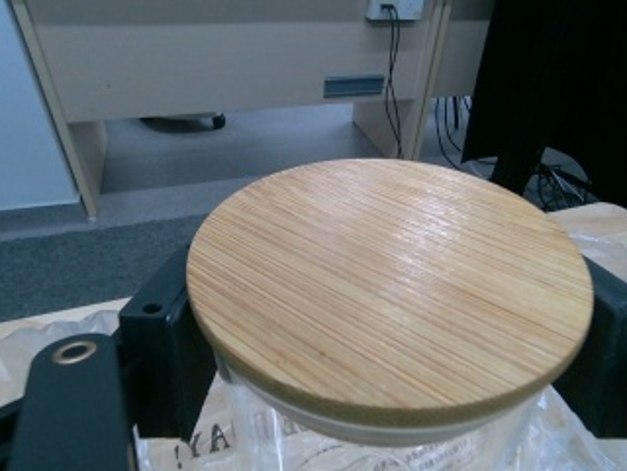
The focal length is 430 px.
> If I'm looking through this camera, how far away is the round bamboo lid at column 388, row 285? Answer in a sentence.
The round bamboo lid at column 388, row 285 sits 0.069 m from the camera.
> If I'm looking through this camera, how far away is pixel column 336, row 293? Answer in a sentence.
Pixel column 336, row 293 sits 0.068 m from the camera.
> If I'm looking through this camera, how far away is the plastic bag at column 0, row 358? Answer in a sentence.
The plastic bag at column 0, row 358 sits 0.184 m from the camera.
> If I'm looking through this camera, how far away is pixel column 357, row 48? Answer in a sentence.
Pixel column 357, row 48 sits 1.377 m from the camera.
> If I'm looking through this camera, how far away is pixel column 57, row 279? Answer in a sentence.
Pixel column 57, row 279 sits 1.229 m from the camera.
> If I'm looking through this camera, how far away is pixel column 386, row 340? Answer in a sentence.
Pixel column 386, row 340 sits 0.061 m from the camera.
